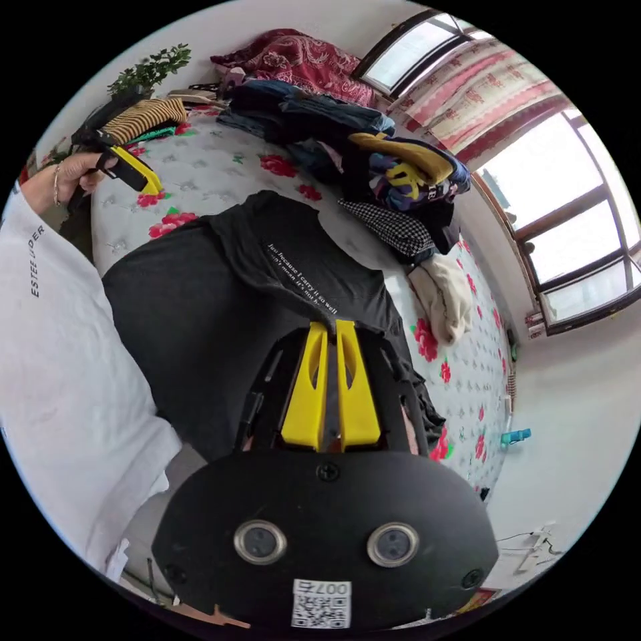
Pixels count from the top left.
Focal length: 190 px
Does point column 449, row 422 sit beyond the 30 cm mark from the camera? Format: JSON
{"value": true}
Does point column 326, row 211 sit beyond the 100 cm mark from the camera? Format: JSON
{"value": false}
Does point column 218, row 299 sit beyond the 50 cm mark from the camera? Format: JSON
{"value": false}
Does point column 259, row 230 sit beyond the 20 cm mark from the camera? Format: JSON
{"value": true}
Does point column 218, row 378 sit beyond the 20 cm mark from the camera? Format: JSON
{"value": true}
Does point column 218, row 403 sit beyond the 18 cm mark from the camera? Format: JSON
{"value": true}
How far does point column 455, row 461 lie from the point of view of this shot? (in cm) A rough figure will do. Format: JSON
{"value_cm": 58}
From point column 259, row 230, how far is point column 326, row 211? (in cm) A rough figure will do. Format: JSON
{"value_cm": 28}
